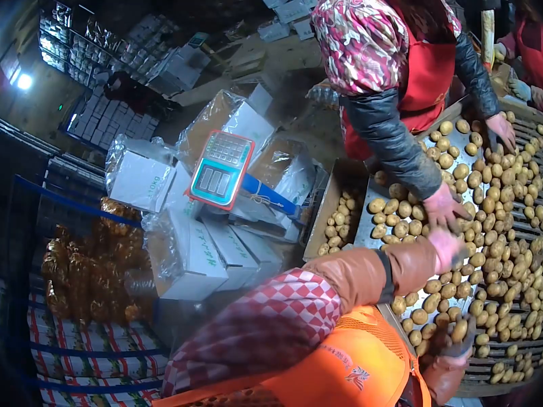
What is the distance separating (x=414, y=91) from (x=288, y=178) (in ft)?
2.389

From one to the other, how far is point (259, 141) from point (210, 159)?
18.21 inches

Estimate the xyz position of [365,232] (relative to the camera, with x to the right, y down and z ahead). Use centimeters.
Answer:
(28.4, 9.1, 58.5)

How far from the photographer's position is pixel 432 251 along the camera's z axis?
304 millimetres

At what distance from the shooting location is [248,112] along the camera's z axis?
0.912 metres

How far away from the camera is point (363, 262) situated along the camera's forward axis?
0.309 metres

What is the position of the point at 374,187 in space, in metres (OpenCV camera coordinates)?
(0.327, -0.050, 0.605)

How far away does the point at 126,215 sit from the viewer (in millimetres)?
1644

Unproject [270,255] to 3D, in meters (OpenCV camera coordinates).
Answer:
(-0.008, 0.363, 1.418)

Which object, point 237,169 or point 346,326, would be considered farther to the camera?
point 237,169

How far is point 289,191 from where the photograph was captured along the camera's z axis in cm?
102.8

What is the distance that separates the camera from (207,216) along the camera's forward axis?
4.103ft

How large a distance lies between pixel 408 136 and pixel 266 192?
67.1 cm

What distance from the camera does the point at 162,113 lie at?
2855 mm

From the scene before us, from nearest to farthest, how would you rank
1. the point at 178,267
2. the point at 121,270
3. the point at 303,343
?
the point at 303,343 → the point at 178,267 → the point at 121,270

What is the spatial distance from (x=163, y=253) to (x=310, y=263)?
3.194 feet

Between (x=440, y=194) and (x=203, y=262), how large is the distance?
94.4 centimetres

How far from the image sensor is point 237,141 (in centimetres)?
66.3

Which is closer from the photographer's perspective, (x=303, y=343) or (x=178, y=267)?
(x=303, y=343)

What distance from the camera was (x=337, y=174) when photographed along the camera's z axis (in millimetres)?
838

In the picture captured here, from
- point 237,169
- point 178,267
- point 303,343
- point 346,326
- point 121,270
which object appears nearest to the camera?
point 303,343

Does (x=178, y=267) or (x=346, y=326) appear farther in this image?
(x=178, y=267)

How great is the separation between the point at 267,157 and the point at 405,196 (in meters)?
0.822
